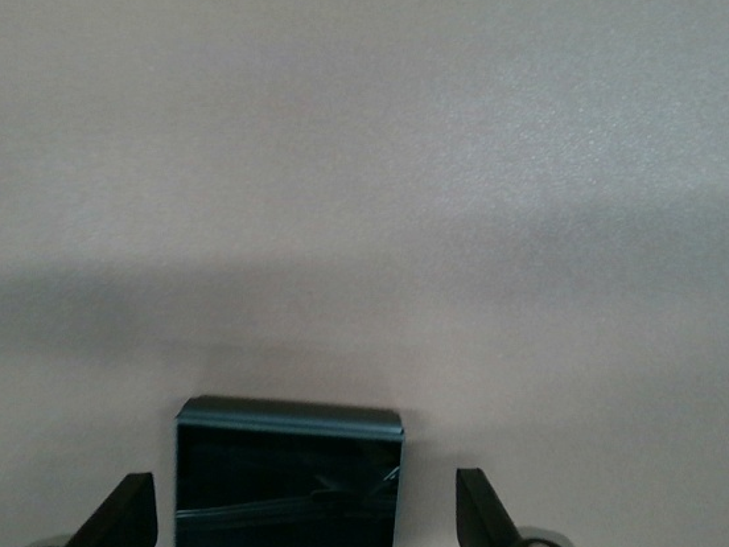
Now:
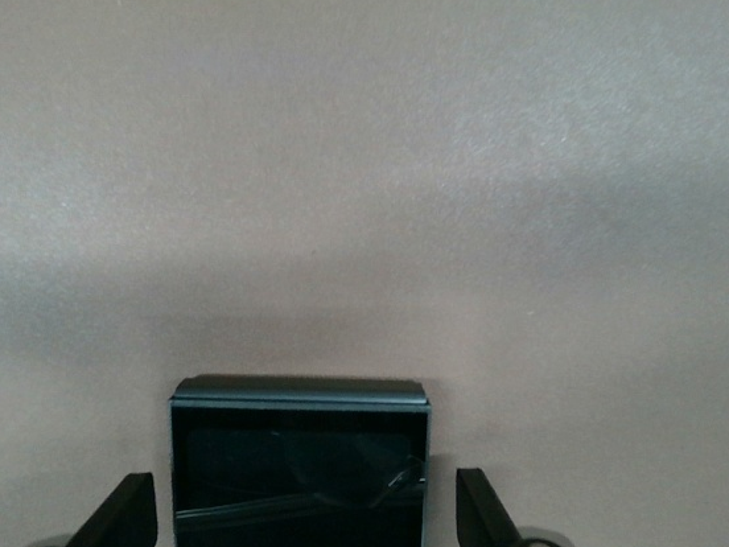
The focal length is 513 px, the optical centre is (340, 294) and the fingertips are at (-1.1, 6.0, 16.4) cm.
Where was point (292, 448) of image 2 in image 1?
[284, 462]
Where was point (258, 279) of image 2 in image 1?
[259, 311]
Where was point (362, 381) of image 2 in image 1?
[348, 409]
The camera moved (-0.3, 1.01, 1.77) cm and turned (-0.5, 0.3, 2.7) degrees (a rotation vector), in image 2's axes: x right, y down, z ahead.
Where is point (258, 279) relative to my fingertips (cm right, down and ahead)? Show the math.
In image 1: (259, 311)
Lens distortion: small
Corrected for the turn = (259, 311) rotated by (0.5, -0.3, -2.7) degrees = (257, 310)
Shift in y = 310 - 279 = 31 px
Pixels from centre = 310 - 294 = 16 px
Depth = (focal length * move down - pixels from centre * move ahead) / shift = (513 * 1.01 - 16 * 1.77) / 31 = (518.13 - 28.32) / 31 = 489.81 / 31 = 15.8 cm
Right of the camera = (x - centre x) * depth / focal length = (258 - 340) * 15.8 / 513 = -2.5 cm
Down from the camera = (y - centre y) * depth / focal length = (279 - 294) * 15.8 / 513 = -0.5 cm
From the fingertips = (right, down, depth) - fingertips = (-2.5, -0.5, 15.8) - (-1.1, 6.0, 16.4) = (-1.4, -6.5, -0.6) cm
Between the fingers? no
